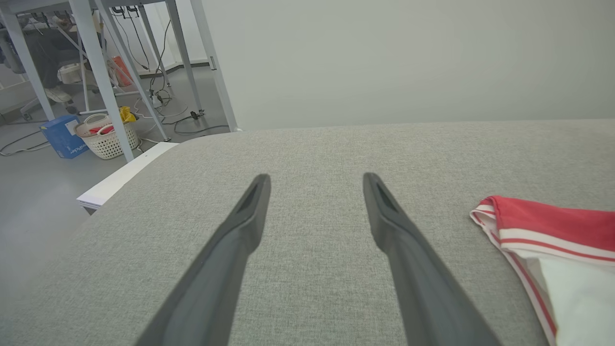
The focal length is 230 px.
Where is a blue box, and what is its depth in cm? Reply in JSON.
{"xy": [62, 139], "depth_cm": 124.3}
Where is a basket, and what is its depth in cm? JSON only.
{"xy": [104, 142], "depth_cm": 117.5}
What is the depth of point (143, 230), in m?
0.263
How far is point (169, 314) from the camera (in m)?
0.052
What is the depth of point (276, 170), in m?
0.322
